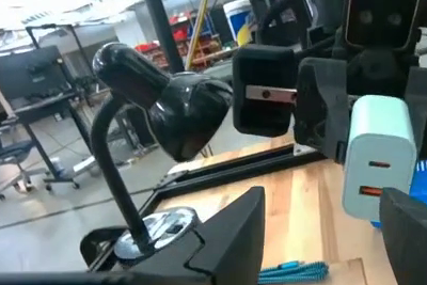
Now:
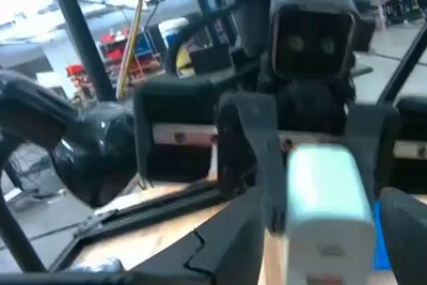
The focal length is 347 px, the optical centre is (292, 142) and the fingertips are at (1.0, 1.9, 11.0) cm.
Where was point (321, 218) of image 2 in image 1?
[372, 133]
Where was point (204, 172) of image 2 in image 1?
[285, 125]
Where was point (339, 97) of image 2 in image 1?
[404, 64]
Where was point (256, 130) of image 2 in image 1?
[329, 88]
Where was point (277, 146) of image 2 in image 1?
[344, 101]
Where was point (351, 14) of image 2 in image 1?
out of view
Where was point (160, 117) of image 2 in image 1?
[250, 79]
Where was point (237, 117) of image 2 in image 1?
[313, 77]
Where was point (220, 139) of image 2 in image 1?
[299, 96]
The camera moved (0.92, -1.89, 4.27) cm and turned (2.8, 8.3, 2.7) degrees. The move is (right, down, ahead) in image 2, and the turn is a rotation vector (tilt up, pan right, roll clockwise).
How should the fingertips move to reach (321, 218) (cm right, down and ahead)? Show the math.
Same point in image 1: (372, 133)
Lens distortion: small
Corrected for the turn = (372, 133) rotated by (-2.8, -8.3, -2.7) degrees = (320, 147)
Shift in y = 147 - 218 = -71 px
Pixels from centre = 147 - 142 = 5 px
Depth = (focal length * move down - pixels from centre * move ahead) / shift = (347 * (-1.89) - 5 * 4.27) / (-71) = (-655.83 - 21.35) / (-71) = -677.18 / (-71) = 9.5 cm
Right of the camera = (x - centre x) * depth / focal length = (321 - 292) * 9.5 / 347 = 0.8 cm
Down from the camera = (y - centre y) * depth / focal length = (218 - 142) * 9.5 / 347 = 2.1 cm
From the fingertips = (right, down, depth) - fingertips = (0.8, 2.1, 9.5) - (1.0, 1.9, 11.0) = (-0.2, 0.2, -1.5) cm
Would closing now pinch that exact spot? yes
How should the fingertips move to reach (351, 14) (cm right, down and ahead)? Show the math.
Same point in image 1: out of view, so can't triangulate
Depth ≈ 18.3 cm
Right of the camera = (x - centre x) * depth / focal length = (351 - 292) * 18.3 / 347 = 3.1 cm
Down from the camera = (y - centre y) * depth / focal length = (14 - 142) * 18.3 / 347 = -6.8 cm
From the fingertips = (right, down, depth) - fingertips = (3.1, -6.8, 18.3) - (1.0, 1.9, 11.0) = (2.1, -8.7, 7.3) cm
Would closing now pinch that exact spot? no
